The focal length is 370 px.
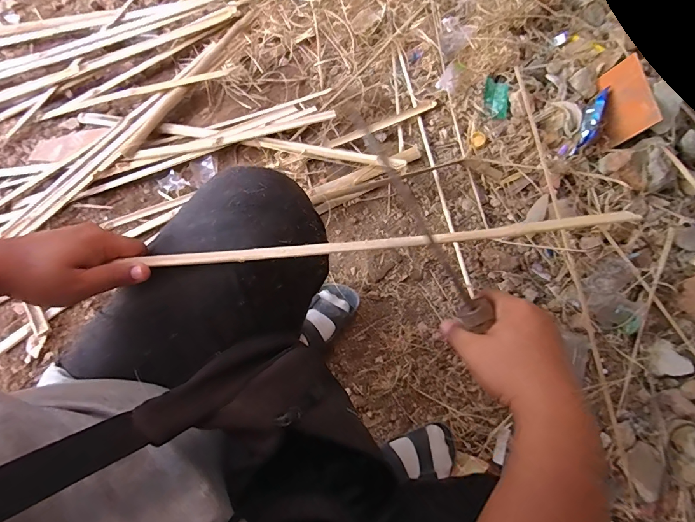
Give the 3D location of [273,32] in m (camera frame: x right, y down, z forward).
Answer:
(-0.211, -0.649, 1.047)

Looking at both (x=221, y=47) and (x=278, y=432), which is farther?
(x=221, y=47)

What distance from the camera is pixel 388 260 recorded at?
2.701 ft

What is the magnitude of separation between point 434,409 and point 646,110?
79.5 centimetres

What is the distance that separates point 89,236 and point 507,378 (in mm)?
388

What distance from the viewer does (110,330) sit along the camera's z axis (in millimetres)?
379

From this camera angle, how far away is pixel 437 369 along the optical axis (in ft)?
2.490

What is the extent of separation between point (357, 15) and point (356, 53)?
105 millimetres

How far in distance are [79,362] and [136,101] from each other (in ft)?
2.908

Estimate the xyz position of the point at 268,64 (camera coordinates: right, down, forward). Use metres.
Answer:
(-0.226, -0.558, 1.048)

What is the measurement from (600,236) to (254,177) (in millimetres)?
786

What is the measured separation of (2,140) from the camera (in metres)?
0.972

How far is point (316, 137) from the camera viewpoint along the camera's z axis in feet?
3.130

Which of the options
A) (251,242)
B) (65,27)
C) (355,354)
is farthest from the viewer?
(65,27)

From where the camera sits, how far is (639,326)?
741mm

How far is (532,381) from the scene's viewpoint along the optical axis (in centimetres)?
27.5

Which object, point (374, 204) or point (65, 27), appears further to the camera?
point (65, 27)

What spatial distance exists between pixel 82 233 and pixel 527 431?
41.4cm

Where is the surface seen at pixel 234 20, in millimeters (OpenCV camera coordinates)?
(-325, -692, 1060)

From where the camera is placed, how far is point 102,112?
3.320ft

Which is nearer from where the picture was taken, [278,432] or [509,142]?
[278,432]

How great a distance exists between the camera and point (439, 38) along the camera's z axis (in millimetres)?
992

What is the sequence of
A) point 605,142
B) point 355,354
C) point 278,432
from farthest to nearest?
1. point 605,142
2. point 355,354
3. point 278,432
